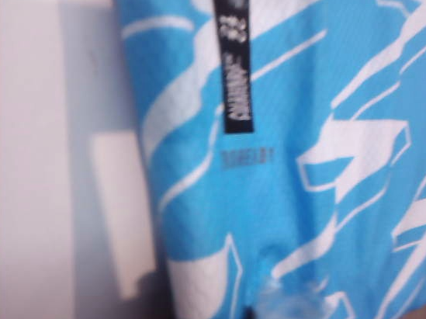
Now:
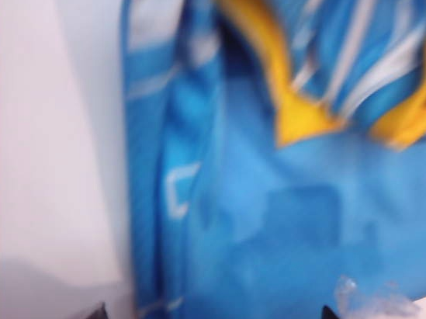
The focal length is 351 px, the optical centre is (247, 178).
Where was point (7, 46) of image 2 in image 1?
out of view
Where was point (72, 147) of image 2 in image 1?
out of view
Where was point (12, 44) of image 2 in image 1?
out of view
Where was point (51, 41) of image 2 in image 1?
out of view
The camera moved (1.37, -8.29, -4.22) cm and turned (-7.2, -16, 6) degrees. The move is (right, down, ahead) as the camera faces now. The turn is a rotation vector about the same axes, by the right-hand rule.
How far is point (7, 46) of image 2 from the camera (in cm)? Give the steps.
Match in image 1: out of view, so can't triangulate
Depth by eye ≈ 9.5 cm
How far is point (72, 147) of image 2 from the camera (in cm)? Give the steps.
Match in image 1: out of view, so can't triangulate
Depth by eye ≈ 10.5 cm
